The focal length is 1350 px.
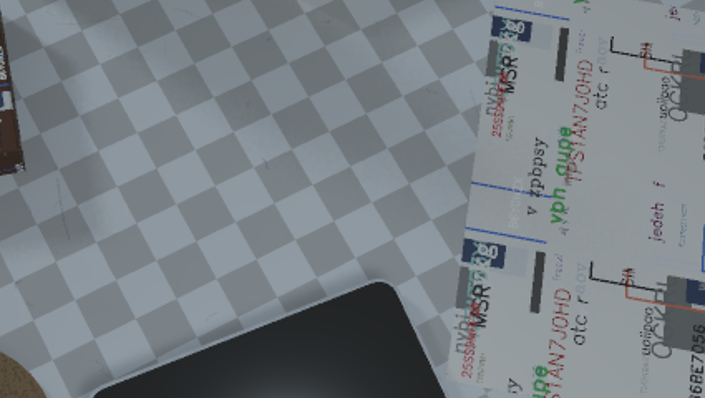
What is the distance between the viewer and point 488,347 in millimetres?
609

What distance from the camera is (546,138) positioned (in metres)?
0.650

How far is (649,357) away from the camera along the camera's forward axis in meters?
0.616

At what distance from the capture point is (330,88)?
2.127 ft

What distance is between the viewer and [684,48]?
67.6 cm
